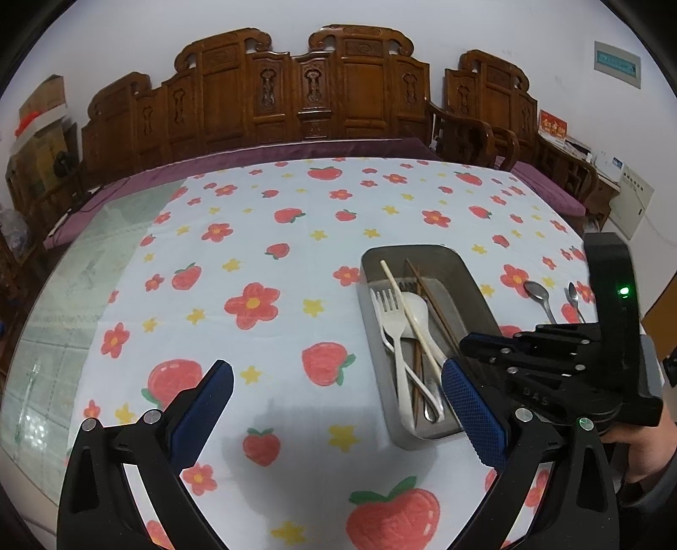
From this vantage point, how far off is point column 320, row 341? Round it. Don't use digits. twenty-seven centimetres
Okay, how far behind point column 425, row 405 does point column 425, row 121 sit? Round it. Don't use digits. eighty-seven centimetres
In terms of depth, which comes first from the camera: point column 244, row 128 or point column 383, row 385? point column 383, row 385
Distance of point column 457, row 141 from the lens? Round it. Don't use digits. eighty-six centimetres
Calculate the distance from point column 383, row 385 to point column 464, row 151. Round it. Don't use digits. ninety-eight centimetres
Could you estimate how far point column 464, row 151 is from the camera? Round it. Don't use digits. eighty-two centimetres
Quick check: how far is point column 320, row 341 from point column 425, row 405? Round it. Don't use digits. twelve centimetres
